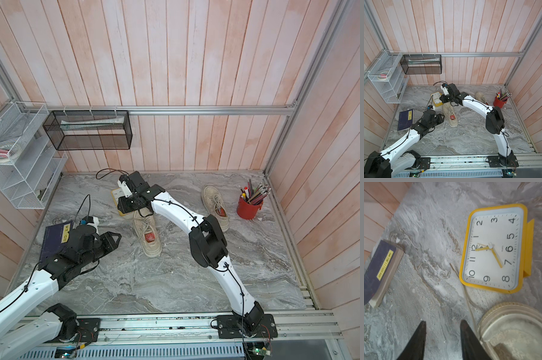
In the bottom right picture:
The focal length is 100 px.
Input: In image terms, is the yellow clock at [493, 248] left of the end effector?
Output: No.
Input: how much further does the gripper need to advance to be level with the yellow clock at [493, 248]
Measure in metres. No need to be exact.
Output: Approximately 0.12 m.
